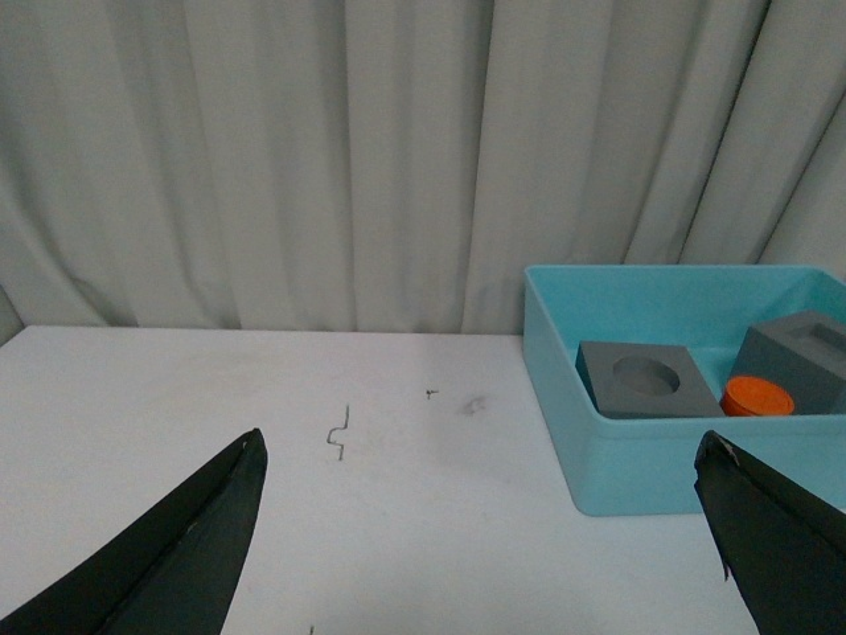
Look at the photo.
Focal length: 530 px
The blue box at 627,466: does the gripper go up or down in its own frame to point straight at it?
Down

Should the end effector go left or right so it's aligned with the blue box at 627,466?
Right

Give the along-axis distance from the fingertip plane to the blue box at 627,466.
7.2 inches

